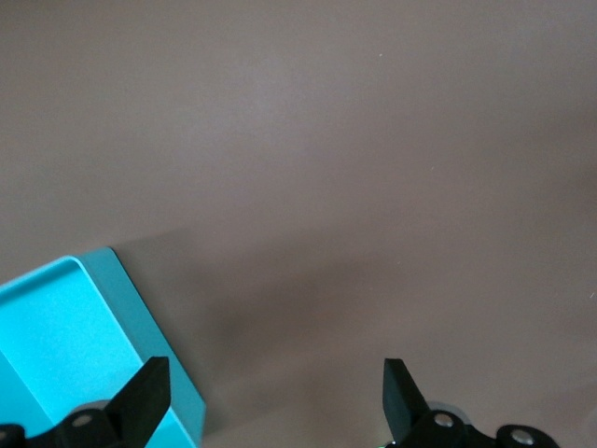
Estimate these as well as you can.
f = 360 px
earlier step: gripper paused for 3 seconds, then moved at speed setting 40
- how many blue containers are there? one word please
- one
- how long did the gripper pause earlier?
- it paused for 3 seconds.
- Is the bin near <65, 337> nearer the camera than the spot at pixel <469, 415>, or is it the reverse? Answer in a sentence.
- The nearer to the camera, of the bin near <65, 337> and the spot at pixel <469, 415>, is the bin near <65, 337>.
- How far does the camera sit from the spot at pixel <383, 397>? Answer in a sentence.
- From the viewpoint of this photo, the spot at pixel <383, 397> is 5.9 inches away.
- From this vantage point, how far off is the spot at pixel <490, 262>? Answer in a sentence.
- The camera depth at the spot at pixel <490, 262> is 22.9 inches.
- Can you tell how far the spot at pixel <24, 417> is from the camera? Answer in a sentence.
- The range from the camera to the spot at pixel <24, 417> is 21.0 inches.
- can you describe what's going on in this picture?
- a bright blue open container sits at the lower left on a plain brownish-grey surface. black gripper parts with round metal screws poke in along the bottom edge, and the rest of the surface is mostly bare with some soft shadows.
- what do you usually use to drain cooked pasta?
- a colander
